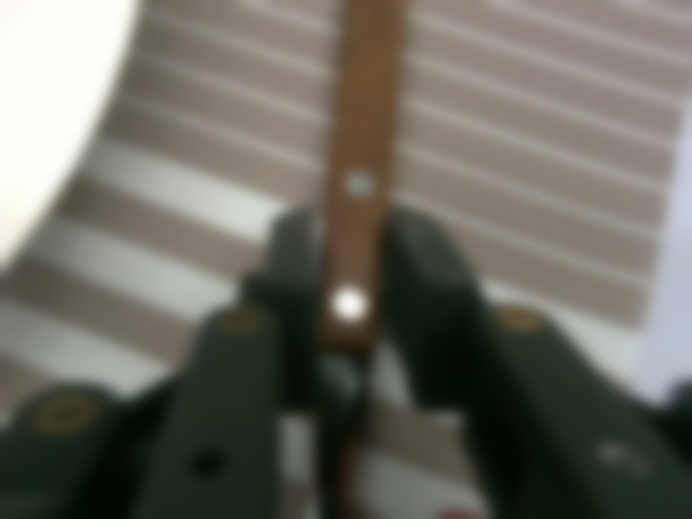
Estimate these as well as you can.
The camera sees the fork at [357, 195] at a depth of 10 cm.
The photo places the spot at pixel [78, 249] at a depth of 11 cm.
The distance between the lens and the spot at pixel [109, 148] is 12 cm.
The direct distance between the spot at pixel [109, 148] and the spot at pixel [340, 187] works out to 6 cm.
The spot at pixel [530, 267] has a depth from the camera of 12 cm.
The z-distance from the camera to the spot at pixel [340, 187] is 10 cm.
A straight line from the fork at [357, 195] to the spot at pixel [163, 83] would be 6 cm long.
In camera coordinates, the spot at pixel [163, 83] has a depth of 12 cm.
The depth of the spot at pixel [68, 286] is 11 cm.
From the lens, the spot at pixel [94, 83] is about 8 cm away.
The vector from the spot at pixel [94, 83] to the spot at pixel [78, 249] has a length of 5 cm.
